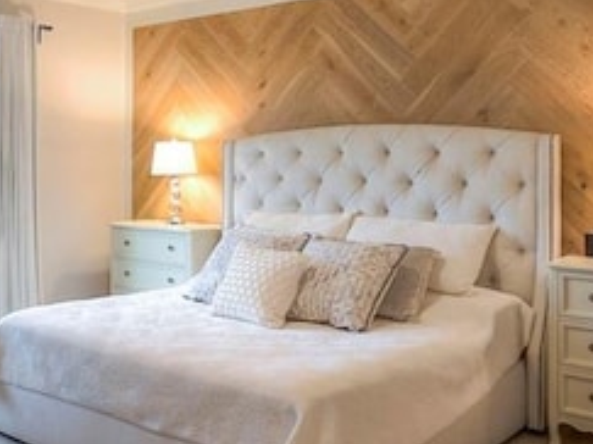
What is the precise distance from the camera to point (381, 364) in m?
2.92

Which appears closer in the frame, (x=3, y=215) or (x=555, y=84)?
(x=555, y=84)

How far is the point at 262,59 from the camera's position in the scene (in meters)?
5.11

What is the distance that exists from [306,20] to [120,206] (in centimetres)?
210

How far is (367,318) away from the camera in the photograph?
3492 mm

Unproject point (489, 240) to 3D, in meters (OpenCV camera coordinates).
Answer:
(0.94, 0.08, 4.09)

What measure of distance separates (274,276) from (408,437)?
1025 mm

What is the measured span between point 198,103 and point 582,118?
2523 mm

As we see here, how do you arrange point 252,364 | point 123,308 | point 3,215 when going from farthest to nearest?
point 3,215
point 123,308
point 252,364

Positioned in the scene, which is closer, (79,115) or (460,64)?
(460,64)

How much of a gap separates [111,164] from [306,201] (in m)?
1.81

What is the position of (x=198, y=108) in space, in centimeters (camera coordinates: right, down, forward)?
(-71, -82, 543)

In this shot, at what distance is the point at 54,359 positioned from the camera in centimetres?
326

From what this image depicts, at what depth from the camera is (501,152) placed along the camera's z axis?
4.14 metres

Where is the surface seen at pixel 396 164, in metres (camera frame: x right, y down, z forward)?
(0.54, -0.33, 4.45)

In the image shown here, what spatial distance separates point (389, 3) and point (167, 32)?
1787 mm

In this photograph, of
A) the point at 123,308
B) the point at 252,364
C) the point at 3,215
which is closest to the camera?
the point at 252,364

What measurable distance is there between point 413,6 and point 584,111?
3.58ft

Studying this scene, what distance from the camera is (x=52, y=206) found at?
17.6 ft

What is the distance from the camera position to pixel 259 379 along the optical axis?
8.91 feet

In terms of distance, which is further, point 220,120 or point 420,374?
point 220,120

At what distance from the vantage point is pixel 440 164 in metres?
4.32

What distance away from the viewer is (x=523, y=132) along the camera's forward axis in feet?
13.6
